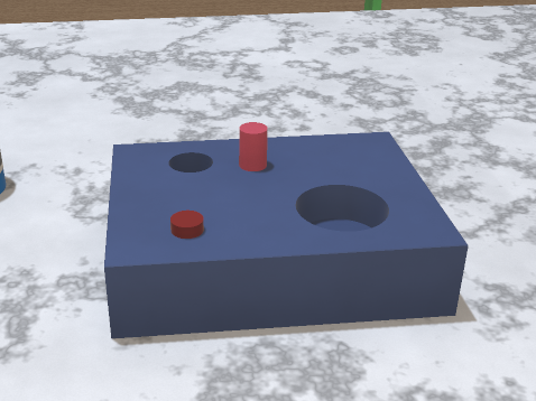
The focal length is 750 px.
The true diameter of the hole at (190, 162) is 2.8 centimetres.
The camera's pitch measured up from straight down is 60 deg.
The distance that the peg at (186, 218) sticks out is 0.7 centimetres.
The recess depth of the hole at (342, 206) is 2.4 centimetres.
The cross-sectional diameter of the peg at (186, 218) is 1.8 centimetres.
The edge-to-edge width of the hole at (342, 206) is 5.3 centimetres.
